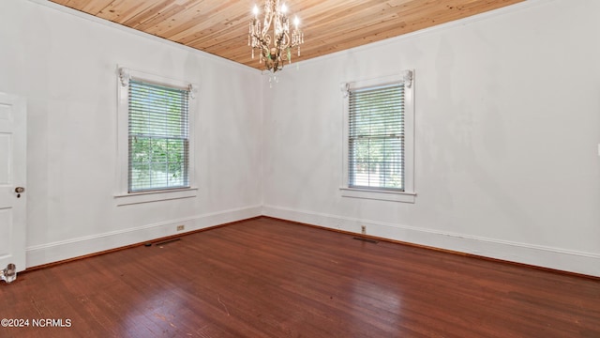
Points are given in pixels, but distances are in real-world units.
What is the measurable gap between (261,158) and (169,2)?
11.1ft

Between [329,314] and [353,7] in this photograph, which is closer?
[329,314]

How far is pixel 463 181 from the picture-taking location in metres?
3.90

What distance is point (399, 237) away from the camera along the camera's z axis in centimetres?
441

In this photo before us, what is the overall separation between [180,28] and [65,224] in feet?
9.65

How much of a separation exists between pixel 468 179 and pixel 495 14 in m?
2.07

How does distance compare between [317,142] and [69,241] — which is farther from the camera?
[317,142]

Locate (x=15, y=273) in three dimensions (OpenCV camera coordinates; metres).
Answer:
(-2.93, 1.08, 3.03)

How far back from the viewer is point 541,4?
3.36 m

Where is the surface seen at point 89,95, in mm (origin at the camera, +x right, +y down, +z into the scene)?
(-2698, -943, 3768)

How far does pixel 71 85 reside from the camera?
11.9 feet

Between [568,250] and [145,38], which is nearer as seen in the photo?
[568,250]

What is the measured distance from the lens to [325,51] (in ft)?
16.5

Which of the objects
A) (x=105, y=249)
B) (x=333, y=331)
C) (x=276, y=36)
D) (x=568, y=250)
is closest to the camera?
(x=333, y=331)

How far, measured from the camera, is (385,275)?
3191 millimetres

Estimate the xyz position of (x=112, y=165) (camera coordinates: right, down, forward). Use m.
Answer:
(-2.55, -0.04, 3.98)

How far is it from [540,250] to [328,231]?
9.32 ft

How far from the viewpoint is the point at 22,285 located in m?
2.88

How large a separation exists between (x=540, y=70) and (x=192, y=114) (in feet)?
15.8

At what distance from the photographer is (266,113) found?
20.2 ft

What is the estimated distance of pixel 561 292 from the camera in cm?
278

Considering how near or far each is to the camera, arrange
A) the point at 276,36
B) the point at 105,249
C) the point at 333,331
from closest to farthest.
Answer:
the point at 333,331 < the point at 276,36 < the point at 105,249

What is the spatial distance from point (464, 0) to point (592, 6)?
1265 mm
